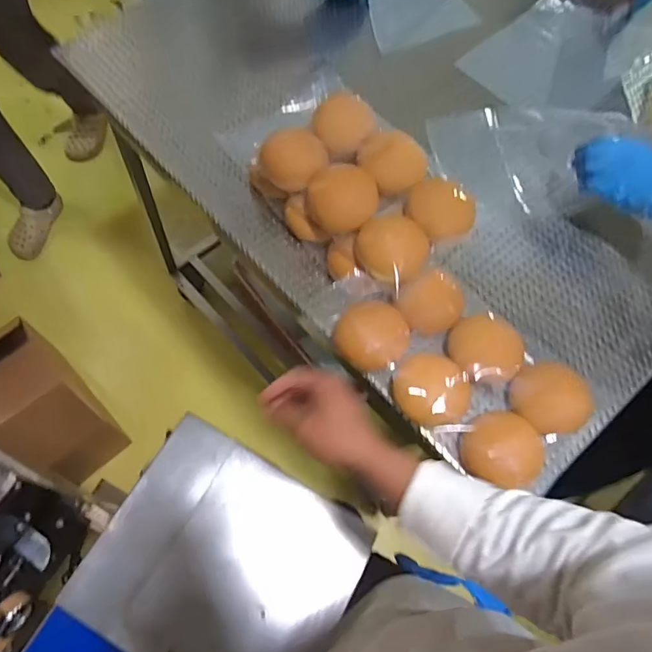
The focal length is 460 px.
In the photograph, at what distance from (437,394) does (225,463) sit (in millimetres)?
293

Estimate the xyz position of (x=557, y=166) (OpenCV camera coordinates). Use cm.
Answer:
(36.3, -24.5, 81.4)

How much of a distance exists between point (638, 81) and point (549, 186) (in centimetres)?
29.6

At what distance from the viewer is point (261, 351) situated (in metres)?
1.41

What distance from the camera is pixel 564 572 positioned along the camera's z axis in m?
0.34

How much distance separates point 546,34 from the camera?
0.98m

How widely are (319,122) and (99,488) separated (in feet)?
3.47

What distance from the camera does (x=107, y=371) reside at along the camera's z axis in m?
1.51

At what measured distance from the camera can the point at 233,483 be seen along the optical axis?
587 mm

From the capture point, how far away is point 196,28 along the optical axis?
128.9 centimetres

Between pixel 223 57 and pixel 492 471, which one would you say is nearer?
pixel 492 471

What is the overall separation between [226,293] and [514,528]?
1219 millimetres

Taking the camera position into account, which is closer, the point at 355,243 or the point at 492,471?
the point at 492,471

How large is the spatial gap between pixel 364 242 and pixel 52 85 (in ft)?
4.37

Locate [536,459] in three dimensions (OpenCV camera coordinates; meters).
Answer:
(0.262, 0.172, 0.591)

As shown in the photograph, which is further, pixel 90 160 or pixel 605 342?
pixel 90 160

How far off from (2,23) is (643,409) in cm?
193.5

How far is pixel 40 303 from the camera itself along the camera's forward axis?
1.59 metres

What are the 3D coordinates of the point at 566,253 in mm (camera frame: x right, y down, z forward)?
(360, -102, 759)

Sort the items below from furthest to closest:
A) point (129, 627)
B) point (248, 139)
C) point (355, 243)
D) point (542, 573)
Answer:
point (248, 139) > point (355, 243) > point (129, 627) > point (542, 573)

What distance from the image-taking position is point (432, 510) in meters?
0.38

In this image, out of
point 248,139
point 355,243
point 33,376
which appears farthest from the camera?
point 33,376

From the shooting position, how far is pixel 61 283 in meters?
1.62
